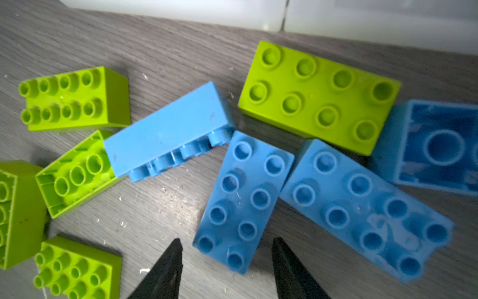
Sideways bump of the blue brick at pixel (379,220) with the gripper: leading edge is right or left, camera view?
right
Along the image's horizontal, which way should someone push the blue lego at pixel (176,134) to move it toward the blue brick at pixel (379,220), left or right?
right
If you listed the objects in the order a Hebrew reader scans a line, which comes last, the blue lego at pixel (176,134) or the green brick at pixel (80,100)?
the green brick
